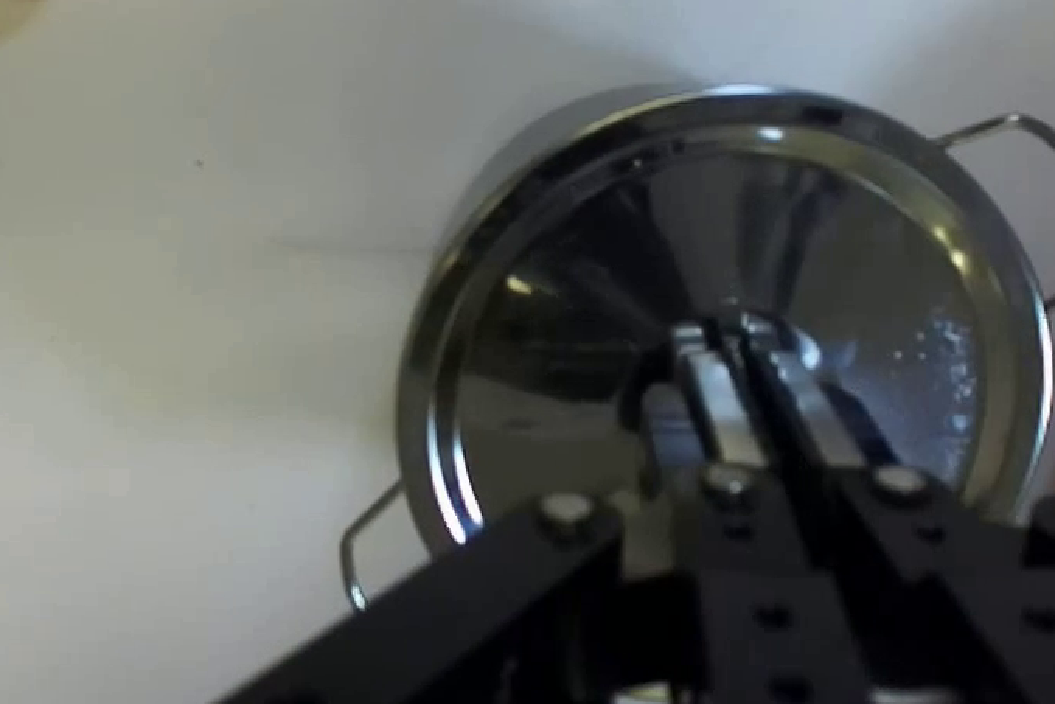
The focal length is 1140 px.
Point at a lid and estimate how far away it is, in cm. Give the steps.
Pixel: (713, 201)
Edges: (411, 327), (1036, 289)
Apparent size = √((1036 - 411)² + (327 - 289)²) = 626 px
Physical size ≈ 10.1 cm
Depth = focal length · physical size / apparent size = 1140 · 10.1 / 626 = 18.4 cm
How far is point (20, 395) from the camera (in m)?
0.24
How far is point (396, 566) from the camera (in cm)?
25.4
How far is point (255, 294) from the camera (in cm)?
23.5
